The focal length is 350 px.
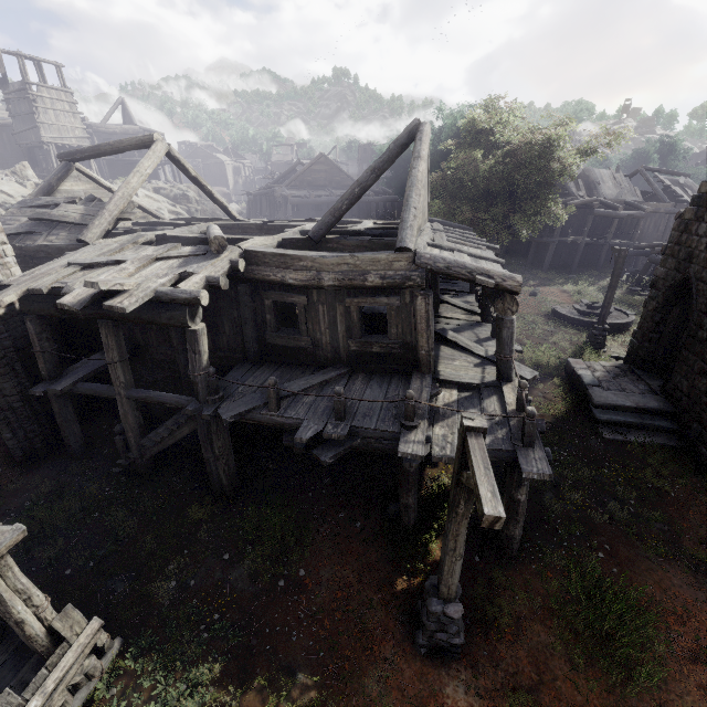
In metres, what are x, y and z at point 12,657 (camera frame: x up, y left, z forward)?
(-5.23, 5.86, 6.07)

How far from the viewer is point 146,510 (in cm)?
877

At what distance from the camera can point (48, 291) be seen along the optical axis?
25.2ft

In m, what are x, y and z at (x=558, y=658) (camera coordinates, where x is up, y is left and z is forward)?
(-5.40, -3.62, 6.25)

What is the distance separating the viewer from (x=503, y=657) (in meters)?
6.30

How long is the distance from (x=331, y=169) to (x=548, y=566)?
36737mm

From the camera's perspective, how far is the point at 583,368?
14383 millimetres

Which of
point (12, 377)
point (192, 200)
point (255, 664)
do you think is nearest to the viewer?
point (255, 664)

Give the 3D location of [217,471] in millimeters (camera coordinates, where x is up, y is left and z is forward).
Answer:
(-2985, 3461, 8969)

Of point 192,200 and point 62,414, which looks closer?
point 62,414

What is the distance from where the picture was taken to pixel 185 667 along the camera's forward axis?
6020 millimetres

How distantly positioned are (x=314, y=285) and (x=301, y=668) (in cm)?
768

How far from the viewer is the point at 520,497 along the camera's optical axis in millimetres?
7113

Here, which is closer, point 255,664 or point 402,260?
point 255,664

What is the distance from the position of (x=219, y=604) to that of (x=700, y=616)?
9244 millimetres

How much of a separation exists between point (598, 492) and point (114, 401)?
50.6 ft

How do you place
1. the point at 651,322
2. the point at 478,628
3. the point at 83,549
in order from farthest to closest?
1. the point at 651,322
2. the point at 83,549
3. the point at 478,628

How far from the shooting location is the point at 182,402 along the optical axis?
8406 mm

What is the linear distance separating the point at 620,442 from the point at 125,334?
631 inches

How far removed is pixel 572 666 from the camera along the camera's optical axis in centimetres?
609

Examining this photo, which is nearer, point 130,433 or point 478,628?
point 478,628

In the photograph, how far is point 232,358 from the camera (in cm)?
1027

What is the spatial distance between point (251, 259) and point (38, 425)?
7.81 meters
